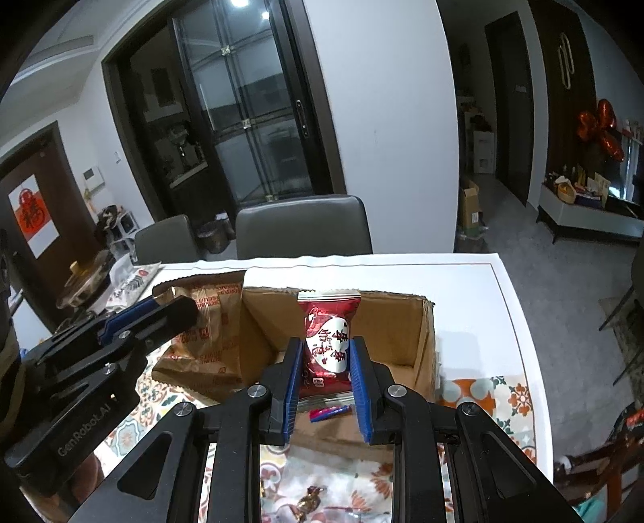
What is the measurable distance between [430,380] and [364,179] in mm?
1169

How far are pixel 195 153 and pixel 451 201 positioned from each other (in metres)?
2.97

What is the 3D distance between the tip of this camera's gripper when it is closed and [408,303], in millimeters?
134

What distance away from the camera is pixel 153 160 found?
1.49 metres

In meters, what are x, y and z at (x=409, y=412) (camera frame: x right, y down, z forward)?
(0.026, 0.042, 0.066)

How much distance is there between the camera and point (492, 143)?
7.488 feet

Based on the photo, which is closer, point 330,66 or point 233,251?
point 330,66

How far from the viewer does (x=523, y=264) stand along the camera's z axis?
4.399 ft

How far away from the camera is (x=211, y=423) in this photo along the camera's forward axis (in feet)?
0.20

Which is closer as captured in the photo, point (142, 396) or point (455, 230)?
point (142, 396)

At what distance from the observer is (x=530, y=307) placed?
108.4 cm

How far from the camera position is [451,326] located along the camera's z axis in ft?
1.20

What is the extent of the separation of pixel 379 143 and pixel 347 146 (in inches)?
6.02

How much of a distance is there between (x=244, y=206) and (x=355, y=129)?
92.1 cm

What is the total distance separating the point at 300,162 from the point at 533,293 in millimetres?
1628

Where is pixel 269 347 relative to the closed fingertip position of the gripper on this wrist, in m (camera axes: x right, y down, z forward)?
(-0.090, 0.074, 0.244)

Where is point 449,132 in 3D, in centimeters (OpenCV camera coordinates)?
(57.8, -67.3, 91.0)

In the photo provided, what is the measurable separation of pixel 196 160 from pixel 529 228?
3727 mm

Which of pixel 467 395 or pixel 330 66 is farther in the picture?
pixel 330 66

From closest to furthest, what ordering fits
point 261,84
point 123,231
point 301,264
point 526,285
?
point 301,264 → point 261,84 → point 526,285 → point 123,231

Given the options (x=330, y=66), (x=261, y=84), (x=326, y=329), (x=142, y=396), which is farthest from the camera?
(x=261, y=84)

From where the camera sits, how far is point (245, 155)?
1.32 m

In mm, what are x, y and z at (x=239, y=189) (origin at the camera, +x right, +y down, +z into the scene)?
(-568, -577, 1498)

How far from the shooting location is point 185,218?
78.3 centimetres

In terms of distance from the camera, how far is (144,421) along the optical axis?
1.021 ft

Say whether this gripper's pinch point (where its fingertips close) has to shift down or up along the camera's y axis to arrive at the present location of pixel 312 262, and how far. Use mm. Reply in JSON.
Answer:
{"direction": "up", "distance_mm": 69}

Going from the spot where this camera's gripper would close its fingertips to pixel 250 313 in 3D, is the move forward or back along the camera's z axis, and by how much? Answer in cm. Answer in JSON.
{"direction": "forward", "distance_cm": 19.6}
